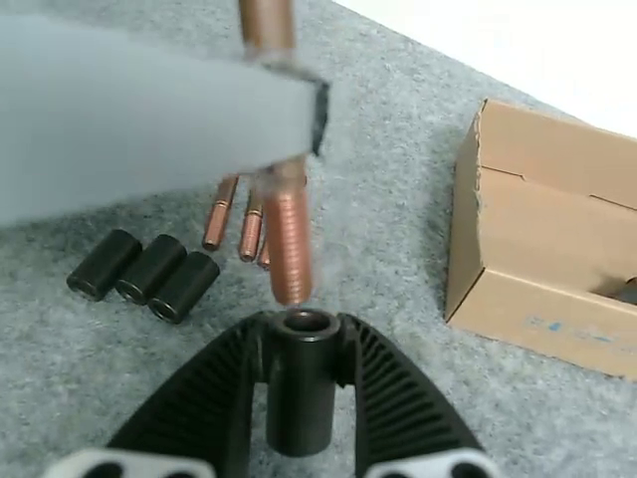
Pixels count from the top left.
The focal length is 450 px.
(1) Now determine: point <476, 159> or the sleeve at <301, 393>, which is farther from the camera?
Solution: Point <476, 159> is more distant.
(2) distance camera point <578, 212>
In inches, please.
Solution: It's roughly 12 in from the lens.
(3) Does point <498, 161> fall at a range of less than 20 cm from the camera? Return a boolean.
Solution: False
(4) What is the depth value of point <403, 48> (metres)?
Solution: It's about 0.45 m away.
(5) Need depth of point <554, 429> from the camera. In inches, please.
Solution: 8 in or so.
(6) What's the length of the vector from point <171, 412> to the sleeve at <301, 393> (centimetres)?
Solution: Estimated: 4 cm.
